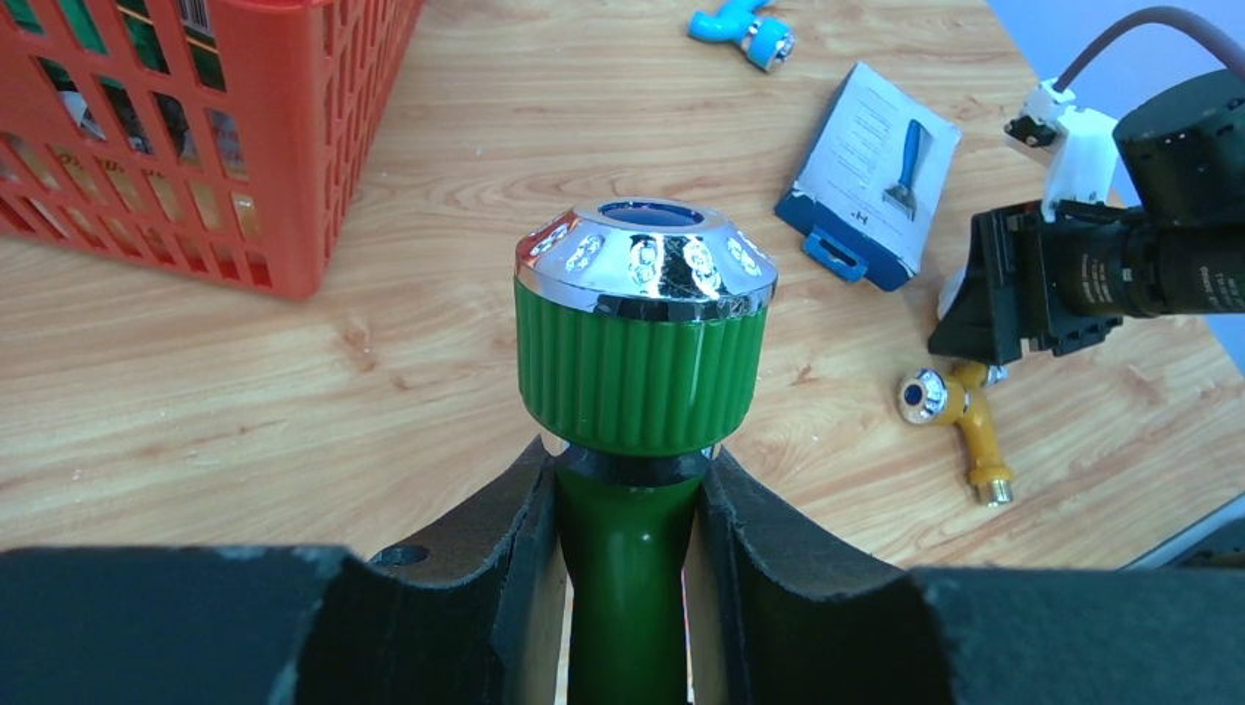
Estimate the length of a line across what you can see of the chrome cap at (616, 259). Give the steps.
Actual size: about 3.5 cm
Edge pixels: (516, 259), (768, 259)
Size in pixels = 768 - 516 = 252 px
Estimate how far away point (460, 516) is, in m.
0.089
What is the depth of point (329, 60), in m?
0.206
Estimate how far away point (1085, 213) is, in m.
0.385
